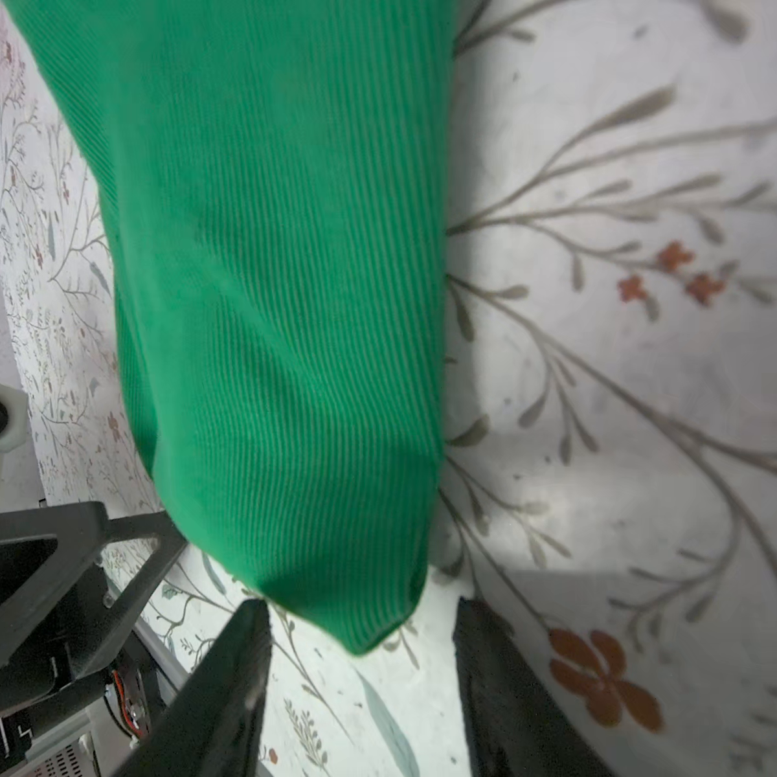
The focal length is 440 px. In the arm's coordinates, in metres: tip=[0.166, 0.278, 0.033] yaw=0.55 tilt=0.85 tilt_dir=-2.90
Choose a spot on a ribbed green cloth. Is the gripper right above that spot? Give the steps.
Ribbed green cloth: pixel (258, 120)
Spot straight below the gripper: (417, 582)
Offset right in the image: about -0.023 m
Offset up in the image: about 0.098 m
Image right, in the arm's axes = (cos(yaw), sin(yaw)) = (cos(0.55), sin(0.55)) = (0.853, 0.523)
Image up, in the arm's axes = (-sin(yaw), cos(yaw)) = (-0.523, 0.853)
Move = offset right * image right + offset up * image up = -0.023 * (0.853, 0.523) + 0.098 * (-0.523, 0.853) = (-0.071, 0.072) m
Goal = tip + move = (0.166, 0.278) + (-0.071, 0.072) = (0.095, 0.350) m
Distance to move = sqrt((-0.071)^2 + 0.072^2) = 0.101 m
Lined up (within 0.02 m)? 0.101 >= 0.02, so no
